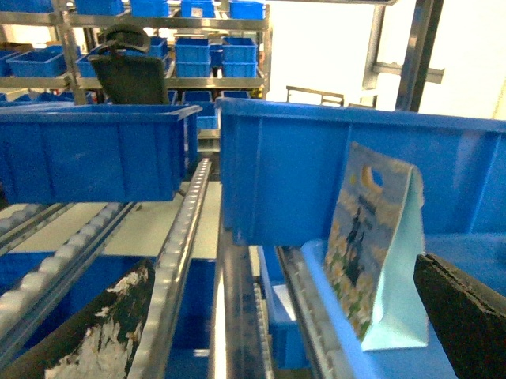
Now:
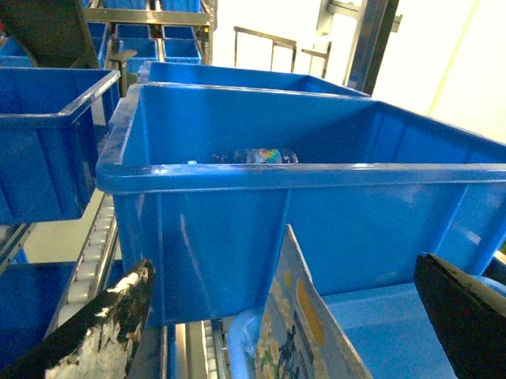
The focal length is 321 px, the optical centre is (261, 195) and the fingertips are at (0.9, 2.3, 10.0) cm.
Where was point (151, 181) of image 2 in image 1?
[257, 106]
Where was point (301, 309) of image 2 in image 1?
[364, 187]
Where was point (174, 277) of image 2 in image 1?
[264, 194]
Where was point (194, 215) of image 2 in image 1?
[283, 141]
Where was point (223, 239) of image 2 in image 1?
[301, 166]
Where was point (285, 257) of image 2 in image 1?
[349, 164]
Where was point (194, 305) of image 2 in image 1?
[275, 228]
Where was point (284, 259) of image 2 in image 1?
[348, 167]
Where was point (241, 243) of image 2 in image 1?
[314, 172]
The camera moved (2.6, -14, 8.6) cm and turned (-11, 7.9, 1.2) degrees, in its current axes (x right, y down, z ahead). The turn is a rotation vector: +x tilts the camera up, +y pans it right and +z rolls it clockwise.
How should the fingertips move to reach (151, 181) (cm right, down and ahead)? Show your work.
Same point in image 1: (257, 106)
Lens distortion: small
Without the rotation = (257, 106) rotated by (11, -7.9, -1.2) degrees = (207, 34)
Parallax in y = 34 - 181 = -147 px
Pixels from centre = 34 - 195 = -161 px
Depth = (focal length · move down - pixels from centre · move ahead) / parallax = (321 · (-14) - (-161) · 8.6) / (-147) = (-4494 - (-1384.6)) / (-147) = -3109.4 / (-147) = 21.2 cm
Right of the camera = (x - centre x) · depth / focal length = (151 - 261) · 21.2 / 321 = -7.3 cm
Down from the camera = (y - centre y) · depth / focal length = (181 - 195) · 21.2 / 321 = -0.9 cm
From the fingertips = (right, down, depth) - fingertips = (-7.3, -0.9, 21.2) - (0.9, 2.3, 10.0) = (-8.2, -3.2, 11.2) cm
If I closed now, would that point be between the fingertips? no
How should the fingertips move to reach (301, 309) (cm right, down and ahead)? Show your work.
Same point in image 1: (364, 187)
Lens distortion: small
Without the rotation = (364, 187) rotated by (11, -7.9, -1.2) degrees = (318, 124)
Parallax in y = 124 - 309 = -185 px
Pixels from centre = 124 - 195 = -71 px
Depth = (focal length · move down - pixels from centre · move ahead) / parallax = (321 · (-14) - (-71) · 8.6) / (-185) = (-4494 - (-610.6)) / (-185) = -3883.4 / (-185) = 21.0 cm
Right of the camera = (x - centre x) · depth / focal length = (301 - 261) · 21.0 / 321 = 2.6 cm
Down from the camera = (y - centre y) · depth / focal length = (309 - 195) · 21.0 / 321 = 7.5 cm
From the fingertips = (right, down, depth) - fingertips = (2.6, 7.5, 21.0) - (0.9, 2.3, 10.0) = (1.7, 5.2, 11.0) cm
If I closed now, would that point be between the fingertips? no
